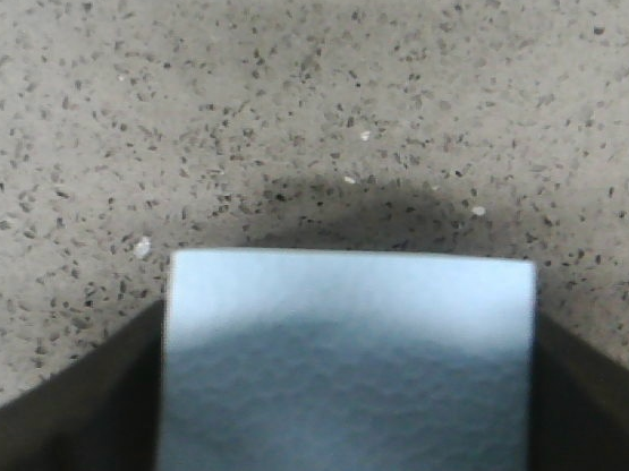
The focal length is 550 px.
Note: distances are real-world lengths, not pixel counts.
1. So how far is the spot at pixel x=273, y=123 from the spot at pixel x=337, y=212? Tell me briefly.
approx 30 millimeters
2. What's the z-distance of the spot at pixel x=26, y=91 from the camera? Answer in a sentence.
That's 155 millimeters.
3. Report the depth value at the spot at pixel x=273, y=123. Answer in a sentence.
The camera is 154 millimeters from the spot at pixel x=273, y=123.
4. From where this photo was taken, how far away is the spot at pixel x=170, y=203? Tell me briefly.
About 154 millimeters from the camera.
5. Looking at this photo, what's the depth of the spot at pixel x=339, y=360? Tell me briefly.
Approximately 89 millimeters.
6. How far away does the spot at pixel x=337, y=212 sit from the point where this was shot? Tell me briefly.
Looks like 153 millimeters.
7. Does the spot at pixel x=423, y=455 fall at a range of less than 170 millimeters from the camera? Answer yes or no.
Yes.
